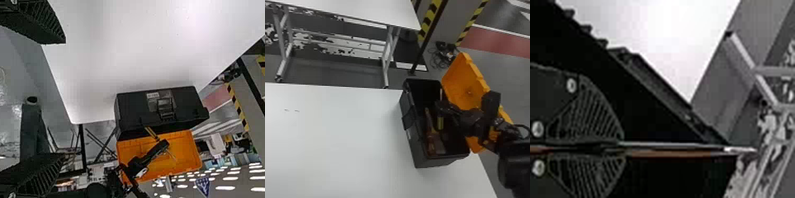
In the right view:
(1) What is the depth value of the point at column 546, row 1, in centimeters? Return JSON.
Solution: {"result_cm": 24.8}
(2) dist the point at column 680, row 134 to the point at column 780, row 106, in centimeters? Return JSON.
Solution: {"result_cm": 160.9}
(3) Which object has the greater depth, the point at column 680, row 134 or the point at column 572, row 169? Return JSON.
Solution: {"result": "point at column 680, row 134"}
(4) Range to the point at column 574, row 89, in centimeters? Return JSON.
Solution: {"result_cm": 19.1}
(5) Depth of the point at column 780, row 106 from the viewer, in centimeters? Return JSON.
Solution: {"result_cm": 187.9}
